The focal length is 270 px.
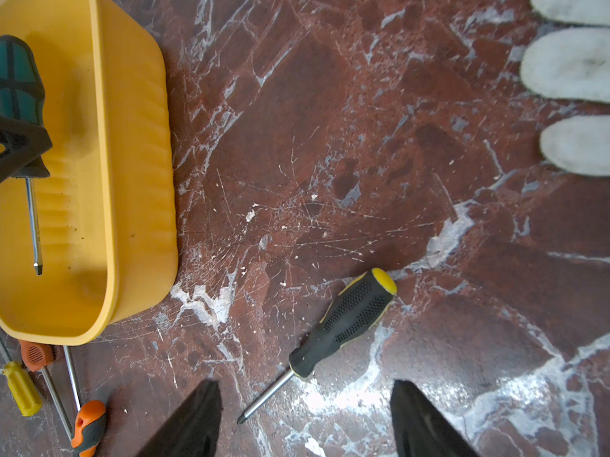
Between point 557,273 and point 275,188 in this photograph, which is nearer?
point 557,273

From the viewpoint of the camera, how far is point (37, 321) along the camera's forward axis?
0.724 ft

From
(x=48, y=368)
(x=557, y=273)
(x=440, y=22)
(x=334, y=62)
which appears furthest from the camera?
(x=48, y=368)

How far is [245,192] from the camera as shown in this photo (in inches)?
8.23

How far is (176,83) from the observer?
0.233 m

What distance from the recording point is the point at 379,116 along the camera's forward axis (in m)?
0.172

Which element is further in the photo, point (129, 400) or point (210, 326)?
point (129, 400)

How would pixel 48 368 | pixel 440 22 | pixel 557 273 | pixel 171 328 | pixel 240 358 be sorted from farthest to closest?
1. pixel 48 368
2. pixel 171 328
3. pixel 240 358
4. pixel 440 22
5. pixel 557 273

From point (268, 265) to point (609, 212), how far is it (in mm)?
190

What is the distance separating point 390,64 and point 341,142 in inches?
2.03

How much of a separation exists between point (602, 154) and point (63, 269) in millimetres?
406

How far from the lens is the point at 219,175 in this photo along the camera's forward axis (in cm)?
21.7

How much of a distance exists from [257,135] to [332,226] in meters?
0.086

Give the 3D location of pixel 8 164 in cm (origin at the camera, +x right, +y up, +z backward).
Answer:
(-21.3, 4.3, -19.6)

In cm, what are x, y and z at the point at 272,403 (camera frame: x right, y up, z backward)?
(-2.4, -12.1, -20.1)

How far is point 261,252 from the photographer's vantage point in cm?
20.4

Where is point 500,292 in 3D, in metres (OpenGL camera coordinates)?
(0.106, -0.033, -0.149)

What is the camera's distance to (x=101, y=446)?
0.274 meters

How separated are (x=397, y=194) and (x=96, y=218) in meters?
0.278

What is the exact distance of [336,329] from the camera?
159 millimetres

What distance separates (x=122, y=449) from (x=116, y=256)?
21.8cm

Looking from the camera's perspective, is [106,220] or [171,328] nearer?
[106,220]

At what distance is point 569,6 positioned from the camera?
13.5 centimetres
